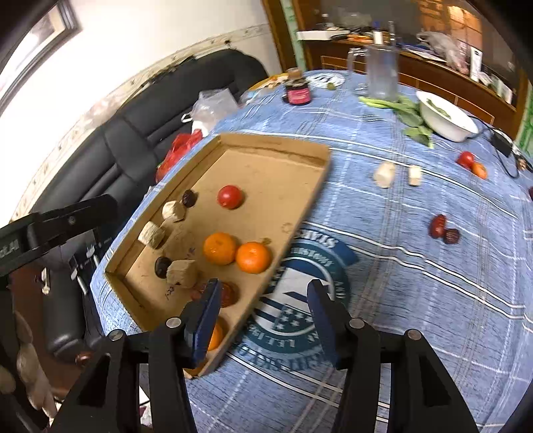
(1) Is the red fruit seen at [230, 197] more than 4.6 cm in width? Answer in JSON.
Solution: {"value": false}
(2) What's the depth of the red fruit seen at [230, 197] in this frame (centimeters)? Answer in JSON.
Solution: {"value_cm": 25.1}
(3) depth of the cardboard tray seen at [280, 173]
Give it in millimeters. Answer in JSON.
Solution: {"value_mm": 286}
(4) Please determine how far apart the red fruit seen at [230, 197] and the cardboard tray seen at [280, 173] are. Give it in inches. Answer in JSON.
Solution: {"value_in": 3.3}
